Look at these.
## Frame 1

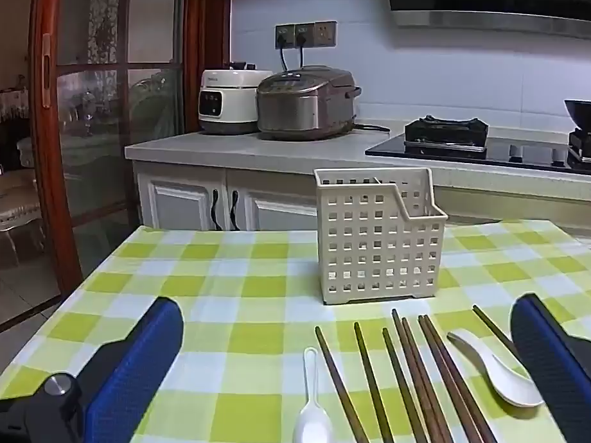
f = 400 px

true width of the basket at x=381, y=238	0.146 m
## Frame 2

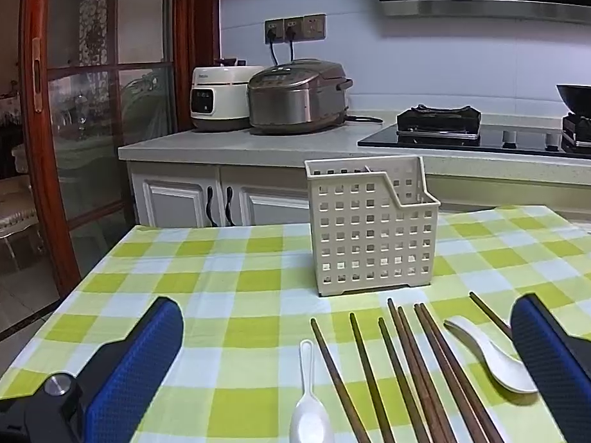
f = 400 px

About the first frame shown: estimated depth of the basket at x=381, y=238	0.442 m
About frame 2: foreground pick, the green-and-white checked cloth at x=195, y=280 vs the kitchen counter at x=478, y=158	the green-and-white checked cloth
